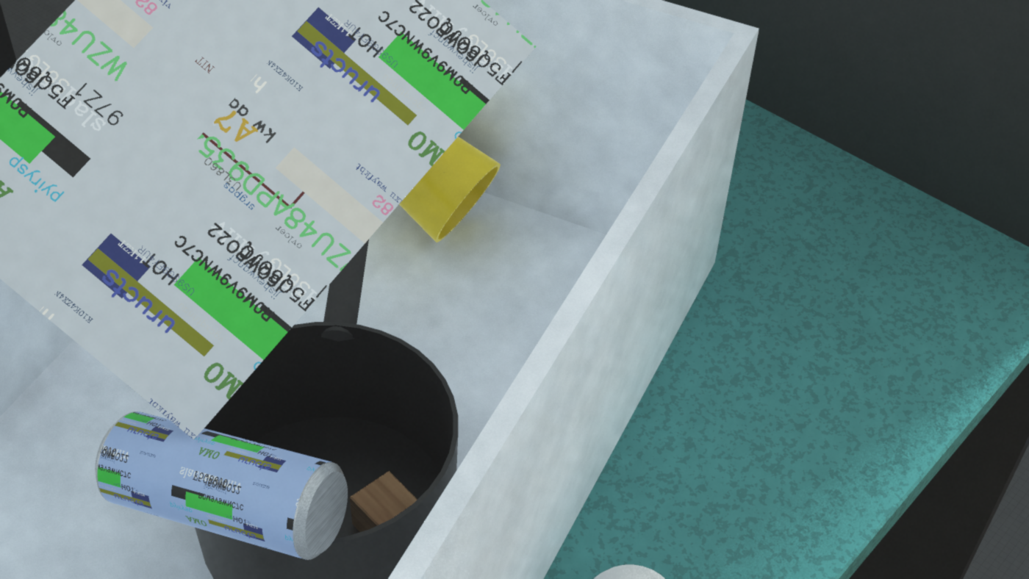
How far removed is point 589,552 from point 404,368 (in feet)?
0.55

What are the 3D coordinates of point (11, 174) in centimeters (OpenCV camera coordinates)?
(-27.4, -6.3, 74.8)

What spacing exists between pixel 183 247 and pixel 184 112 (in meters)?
0.08

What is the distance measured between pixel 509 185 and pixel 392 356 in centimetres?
25.7

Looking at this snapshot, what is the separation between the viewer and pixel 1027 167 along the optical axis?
105.4 centimetres

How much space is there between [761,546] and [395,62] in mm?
389

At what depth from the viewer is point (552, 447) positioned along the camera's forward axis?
2.514ft

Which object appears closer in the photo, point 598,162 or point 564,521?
point 564,521

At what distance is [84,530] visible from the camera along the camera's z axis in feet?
2.88

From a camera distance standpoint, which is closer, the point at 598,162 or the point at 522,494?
the point at 522,494

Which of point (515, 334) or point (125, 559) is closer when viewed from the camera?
point (125, 559)

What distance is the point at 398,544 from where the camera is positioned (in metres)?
0.80

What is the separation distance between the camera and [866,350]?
3.318ft

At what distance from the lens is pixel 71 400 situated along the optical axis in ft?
3.13

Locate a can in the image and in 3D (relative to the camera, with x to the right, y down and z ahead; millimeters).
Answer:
(223, 484), at (-154, 103, 726)

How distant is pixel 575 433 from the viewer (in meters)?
0.81

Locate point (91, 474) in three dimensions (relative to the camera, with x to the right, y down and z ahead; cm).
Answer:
(-28.1, 12.3, 91.0)

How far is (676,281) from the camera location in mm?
946
